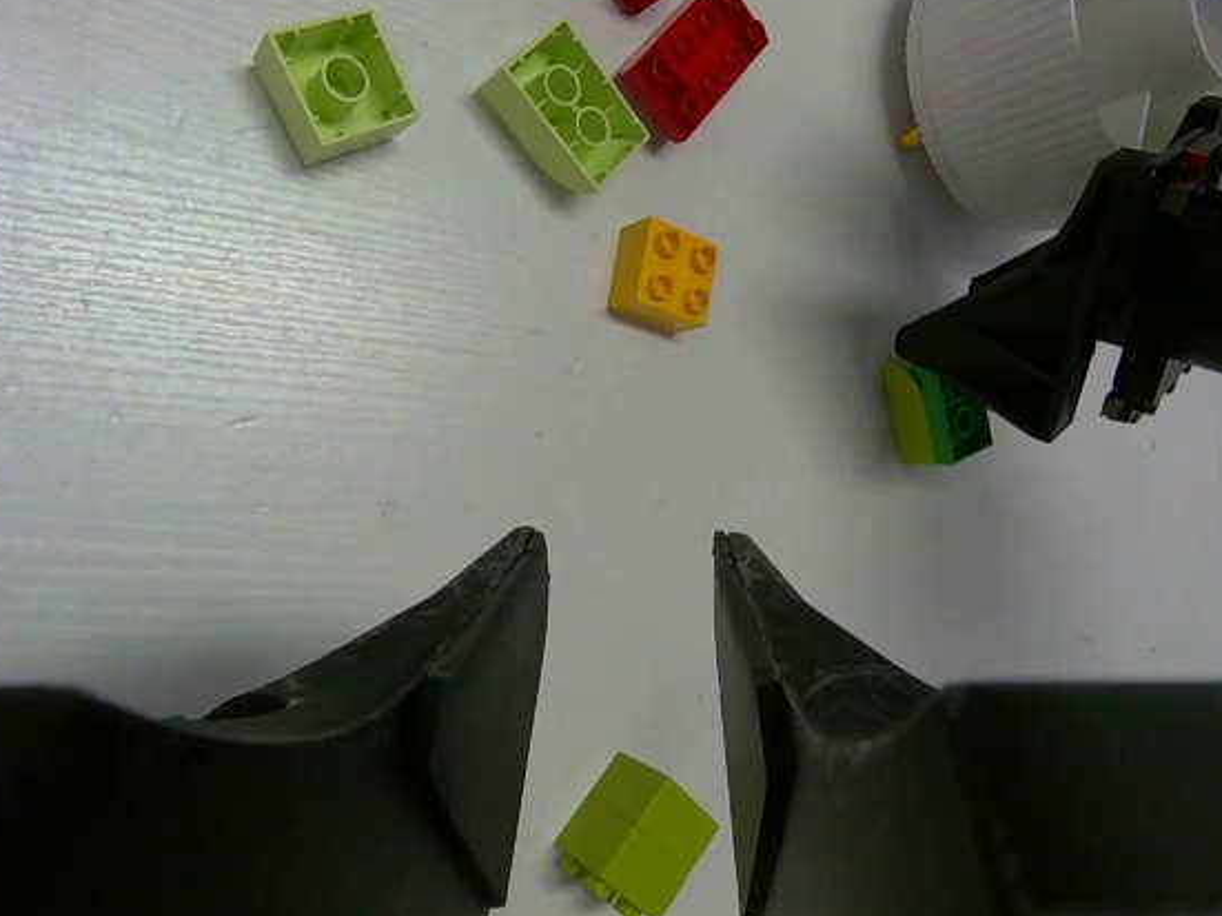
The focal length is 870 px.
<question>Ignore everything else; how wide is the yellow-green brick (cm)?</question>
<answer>4.4</answer>
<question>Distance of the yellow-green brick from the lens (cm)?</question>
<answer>28.4</answer>
